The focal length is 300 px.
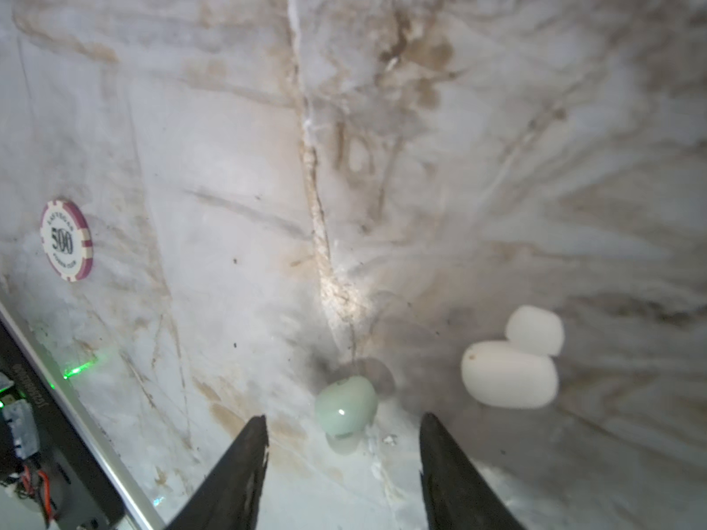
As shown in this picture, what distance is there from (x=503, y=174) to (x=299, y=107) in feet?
0.21

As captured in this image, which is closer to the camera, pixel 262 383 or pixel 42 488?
pixel 262 383

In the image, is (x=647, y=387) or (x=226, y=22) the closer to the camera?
(x=647, y=387)

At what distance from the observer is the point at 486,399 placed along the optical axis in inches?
3.03

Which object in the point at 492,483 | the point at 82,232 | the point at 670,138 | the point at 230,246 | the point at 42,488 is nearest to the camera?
the point at 670,138

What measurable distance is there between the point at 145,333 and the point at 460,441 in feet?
0.48

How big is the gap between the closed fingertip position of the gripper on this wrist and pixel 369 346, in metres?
0.03

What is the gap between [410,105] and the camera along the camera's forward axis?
82 millimetres

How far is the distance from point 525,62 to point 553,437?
92 millimetres

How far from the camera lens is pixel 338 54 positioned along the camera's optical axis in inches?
3.39

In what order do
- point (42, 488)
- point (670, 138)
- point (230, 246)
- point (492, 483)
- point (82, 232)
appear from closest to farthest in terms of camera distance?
1. point (670, 138)
2. point (492, 483)
3. point (230, 246)
4. point (82, 232)
5. point (42, 488)

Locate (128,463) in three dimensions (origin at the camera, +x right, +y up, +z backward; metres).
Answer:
(-0.133, -0.110, -0.171)

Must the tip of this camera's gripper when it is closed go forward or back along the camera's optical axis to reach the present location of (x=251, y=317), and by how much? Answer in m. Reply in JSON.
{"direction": "forward", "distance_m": 0.022}

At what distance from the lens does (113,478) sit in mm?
180

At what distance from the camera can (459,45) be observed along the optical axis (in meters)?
0.07

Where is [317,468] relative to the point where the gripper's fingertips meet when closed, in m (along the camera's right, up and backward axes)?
(-0.010, -0.026, -0.024)

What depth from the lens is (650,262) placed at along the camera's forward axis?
7.0 centimetres

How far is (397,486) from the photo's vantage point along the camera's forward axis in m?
0.11

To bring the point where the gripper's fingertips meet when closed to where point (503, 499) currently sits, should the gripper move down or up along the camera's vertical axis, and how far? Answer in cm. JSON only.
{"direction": "down", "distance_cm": 1.8}

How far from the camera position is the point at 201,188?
0.11 metres

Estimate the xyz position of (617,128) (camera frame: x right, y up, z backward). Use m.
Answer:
(0.059, 0.029, -0.068)

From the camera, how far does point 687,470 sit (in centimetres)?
7.5

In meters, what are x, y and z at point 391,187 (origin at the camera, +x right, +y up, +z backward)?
(0.011, 0.021, -0.088)

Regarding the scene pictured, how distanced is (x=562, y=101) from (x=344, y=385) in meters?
0.09

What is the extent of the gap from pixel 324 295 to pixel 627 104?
0.294ft
